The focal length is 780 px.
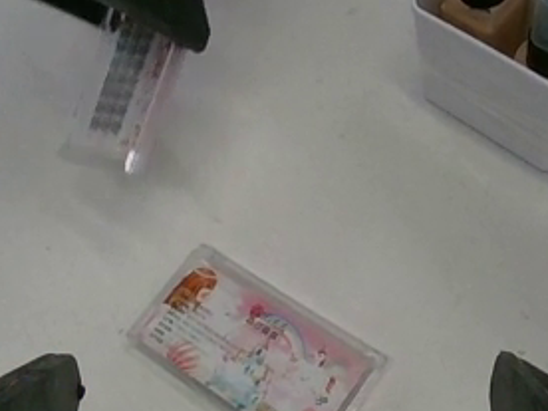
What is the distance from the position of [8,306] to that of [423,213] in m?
0.228

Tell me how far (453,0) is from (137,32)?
5.96 inches

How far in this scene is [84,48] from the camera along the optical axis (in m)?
0.511

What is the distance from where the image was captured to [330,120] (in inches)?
17.40

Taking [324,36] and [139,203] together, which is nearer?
[139,203]

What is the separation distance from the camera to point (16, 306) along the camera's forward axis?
0.424 meters

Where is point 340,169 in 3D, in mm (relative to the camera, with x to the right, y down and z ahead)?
(36, -19, 424)

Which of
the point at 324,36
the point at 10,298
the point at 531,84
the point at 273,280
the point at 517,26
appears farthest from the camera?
the point at 324,36

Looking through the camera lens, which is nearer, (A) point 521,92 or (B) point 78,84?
(A) point 521,92

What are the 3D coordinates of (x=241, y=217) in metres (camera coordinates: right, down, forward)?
(-0.017, 0.007, 0.423)

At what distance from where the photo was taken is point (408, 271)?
0.386 meters

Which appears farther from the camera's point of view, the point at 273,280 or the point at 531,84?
the point at 273,280

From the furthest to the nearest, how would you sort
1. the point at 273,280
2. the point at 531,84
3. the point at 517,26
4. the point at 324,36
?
1. the point at 324,36
2. the point at 273,280
3. the point at 517,26
4. the point at 531,84

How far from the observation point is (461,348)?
0.359m

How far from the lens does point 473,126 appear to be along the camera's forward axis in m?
0.414

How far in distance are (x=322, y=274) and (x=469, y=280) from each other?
73 millimetres

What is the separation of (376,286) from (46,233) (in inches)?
7.46

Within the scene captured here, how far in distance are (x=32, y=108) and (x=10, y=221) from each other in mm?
80

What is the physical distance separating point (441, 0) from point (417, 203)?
0.100m

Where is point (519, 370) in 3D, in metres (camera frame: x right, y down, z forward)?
(0.043, 0.029, 0.131)

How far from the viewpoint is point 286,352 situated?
36.3 centimetres

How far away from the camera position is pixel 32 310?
0.421 m

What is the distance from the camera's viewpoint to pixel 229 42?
1.597 ft
